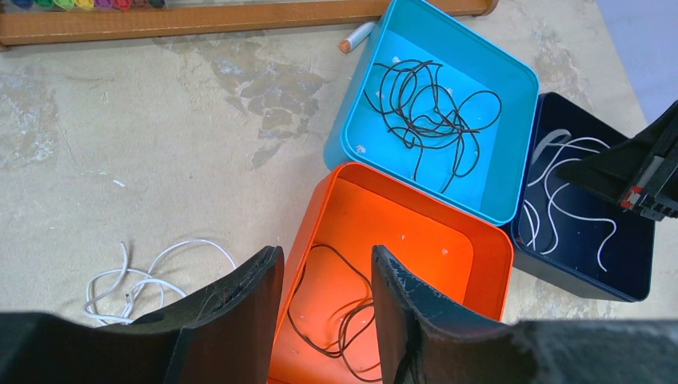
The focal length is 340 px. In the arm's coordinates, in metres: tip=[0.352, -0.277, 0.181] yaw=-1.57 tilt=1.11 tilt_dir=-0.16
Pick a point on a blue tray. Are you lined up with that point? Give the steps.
Blue tray: at (417, 34)
Going straight down, the gripper lands at: (274, 268)
Gap right in the image ≈ 0.137 m
Gap up in the image ≈ 0.253 m
Image right, in the arm's axes = (cos(yaw), sin(yaw)) = (cos(-1.57), sin(-1.57)) = (0.001, -1.000)
Image up, in the arm's axes = (-sin(yaw), cos(yaw)) = (1.000, 0.001)
Move = gap right × image right + gap up × image up = 0.137 × (0.001, -1.000) + 0.253 × (1.000, 0.001) = (0.253, -0.137) m
Goal = tip + move = (0.352, -0.277) + (0.253, -0.137) = (0.605, -0.414) m
Length of the move = √(0.253² + (-0.137)²) = 0.288 m
Lined up (within 0.02 m)? 0.288 ≥ 0.02, so no
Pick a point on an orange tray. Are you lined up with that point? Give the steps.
Orange tray: at (365, 212)
Going straight down, the gripper lands at: (274, 268)
Gap right in the image ≈ 0.084 m
Gap up in the image ≈ 0.055 m
Image right, in the arm's axes = (cos(yaw), sin(yaw)) = (cos(-1.57), sin(-1.57)) = (0.001, -1.000)
Image up, in the arm's axes = (-sin(yaw), cos(yaw)) = (1.000, 0.001)
Move = gap right × image right + gap up × image up = 0.084 × (0.001, -1.000) + 0.055 × (1.000, 0.001) = (0.055, -0.084) m
Goal = tip + move = (0.352, -0.277) + (0.055, -0.084) = (0.407, -0.361) m
Length of the move = √(0.055² + (-0.084)²) = 0.100 m
Lined up (within 0.02 m)? 0.100 ≥ 0.02, so no
